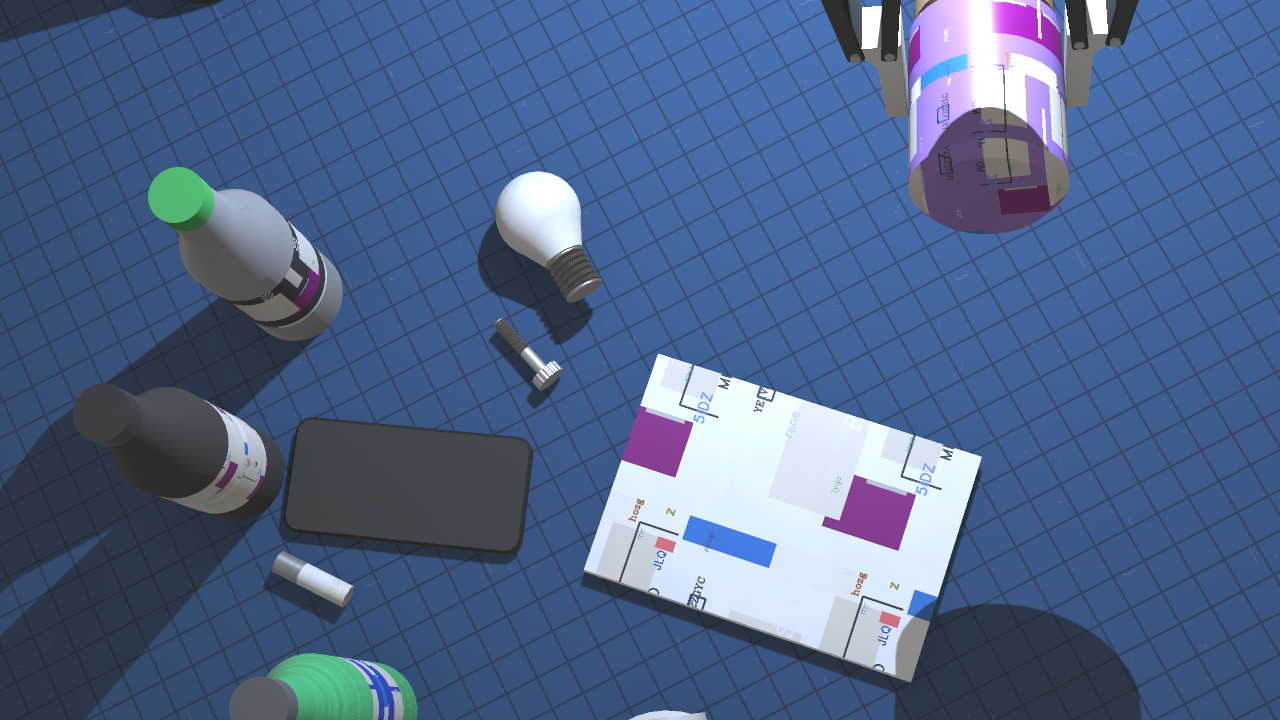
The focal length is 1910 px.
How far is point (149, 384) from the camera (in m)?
1.210
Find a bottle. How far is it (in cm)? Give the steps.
Pixel: (184, 449)
Edges: (158, 495), (197, 396)
Apparent size = sqrt((197 - 158)**2 + (495 - 396)**2) = 106 px
Actual size ~ 5.8 cm
Distance = focal length * actual size / apparent size = 1910 * 5.8 / 106 = 104.5 cm
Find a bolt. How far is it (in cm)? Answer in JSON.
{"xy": [530, 357], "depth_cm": 117.6}
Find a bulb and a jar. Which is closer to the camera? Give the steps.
Bulb: at (547, 230), depth ~ 115.6 cm
Jar: at (986, 113), depth ~ 82.7 cm
Compare the depths: 82.7 < 115.6
Closer to the camera: jar
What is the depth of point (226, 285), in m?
1.066
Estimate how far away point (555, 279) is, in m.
1.171
